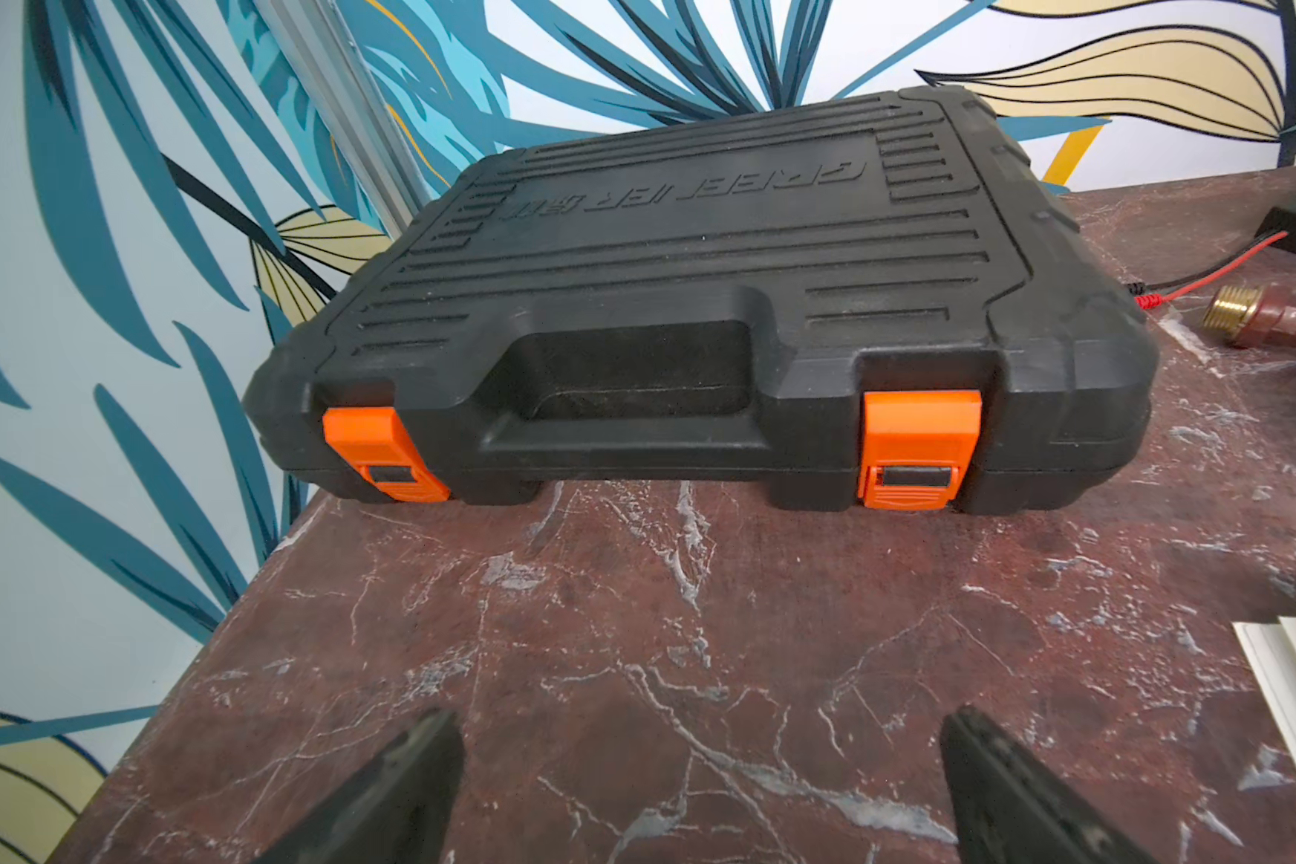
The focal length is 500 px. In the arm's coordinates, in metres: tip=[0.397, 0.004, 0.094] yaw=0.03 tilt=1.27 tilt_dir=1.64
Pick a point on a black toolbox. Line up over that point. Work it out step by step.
Black toolbox: pixel (681, 293)
Where the gripper would land: (734, 826)
Error right in the image ≈ -0.007 m
Error up in the image ≈ 0.156 m
Image right, in the arm's axes = (cos(yaw), sin(yaw)) = (cos(0.03), sin(0.03)) = (1.000, 0.030)
Image up, in the arm's axes = (-sin(yaw), cos(yaw)) = (-0.030, 1.000)
Move = error right × image right + error up × image up = -0.007 × (1.000, 0.030) + 0.156 × (-0.030, 1.000) = (-0.012, 0.156) m
Goal = tip + move = (0.397, 0.004) + (-0.012, 0.156) = (0.385, 0.160) m
Length of the move = √((-0.012)² + 0.156²) = 0.156 m
Lined up to begin with (within 0.02 m)? 0.156 ≥ 0.02, so no
